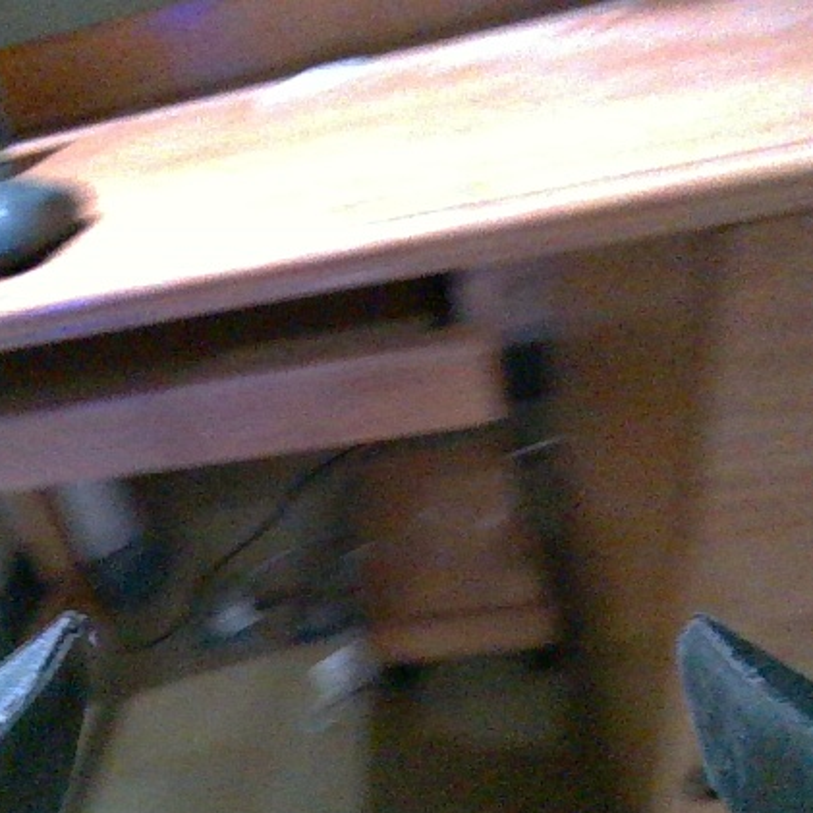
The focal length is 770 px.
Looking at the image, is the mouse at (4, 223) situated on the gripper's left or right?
Left.
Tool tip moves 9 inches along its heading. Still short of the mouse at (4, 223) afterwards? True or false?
True.
